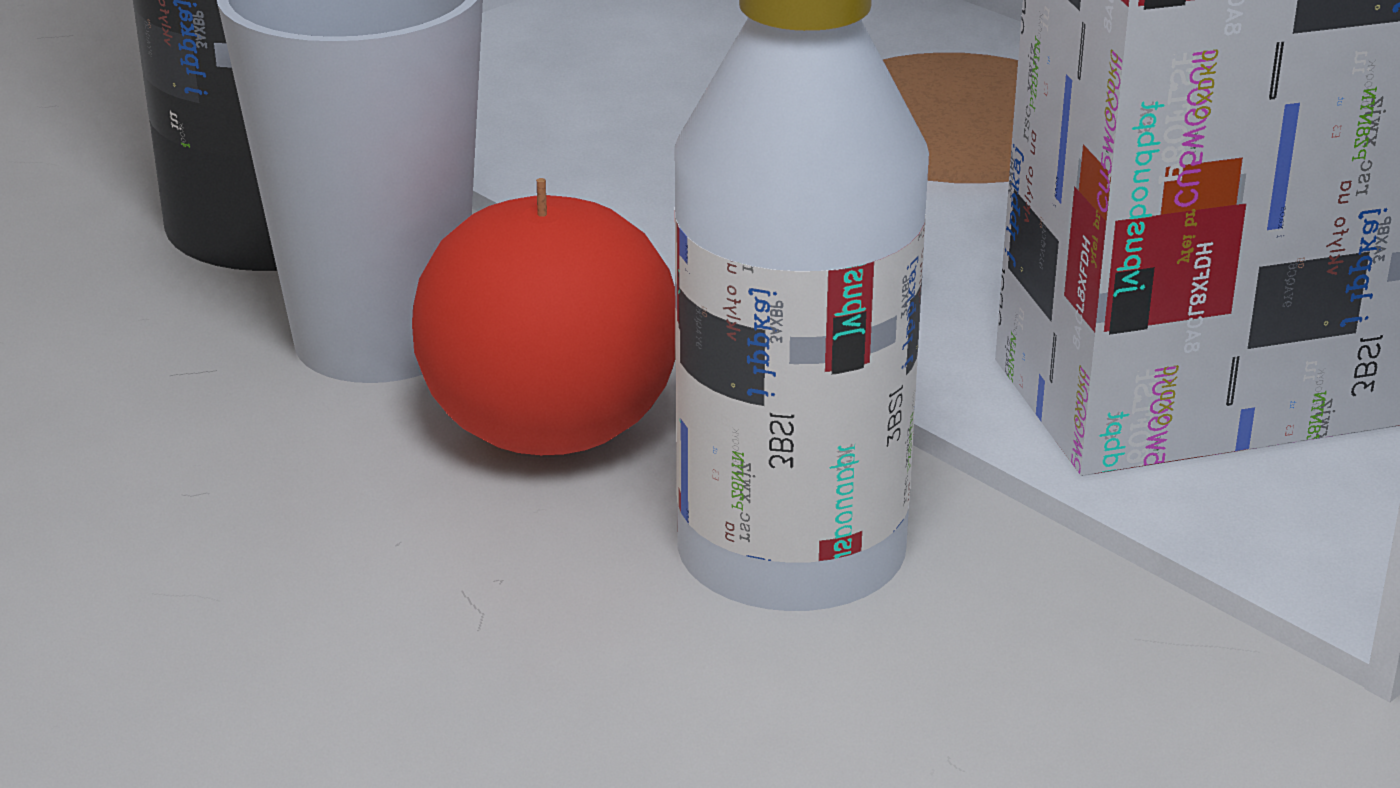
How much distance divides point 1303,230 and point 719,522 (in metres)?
0.17

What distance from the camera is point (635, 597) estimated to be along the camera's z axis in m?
0.59

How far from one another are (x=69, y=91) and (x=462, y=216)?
251 millimetres

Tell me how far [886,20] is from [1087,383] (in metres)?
0.31

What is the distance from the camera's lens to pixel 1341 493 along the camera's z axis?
616 mm

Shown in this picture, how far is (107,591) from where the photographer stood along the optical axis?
1.939 feet

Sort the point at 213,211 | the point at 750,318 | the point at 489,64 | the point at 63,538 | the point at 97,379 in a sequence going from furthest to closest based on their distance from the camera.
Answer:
the point at 489,64, the point at 213,211, the point at 97,379, the point at 63,538, the point at 750,318

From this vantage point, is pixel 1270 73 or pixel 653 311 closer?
pixel 1270 73

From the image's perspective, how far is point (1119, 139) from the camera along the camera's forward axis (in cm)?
57.0

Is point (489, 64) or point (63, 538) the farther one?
point (489, 64)

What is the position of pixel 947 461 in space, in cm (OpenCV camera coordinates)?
(6.8, 1.8, 64.0)

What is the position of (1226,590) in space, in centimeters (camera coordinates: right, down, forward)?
(13.1, 4.9, 58.0)

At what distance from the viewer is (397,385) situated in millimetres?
675

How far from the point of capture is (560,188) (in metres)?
0.77

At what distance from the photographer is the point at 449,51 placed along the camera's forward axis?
0.63 meters

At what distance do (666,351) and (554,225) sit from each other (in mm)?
45

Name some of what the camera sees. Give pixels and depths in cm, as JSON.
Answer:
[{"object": "cup", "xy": [357, 161], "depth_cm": 63.1}]

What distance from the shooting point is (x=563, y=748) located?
0.54 m
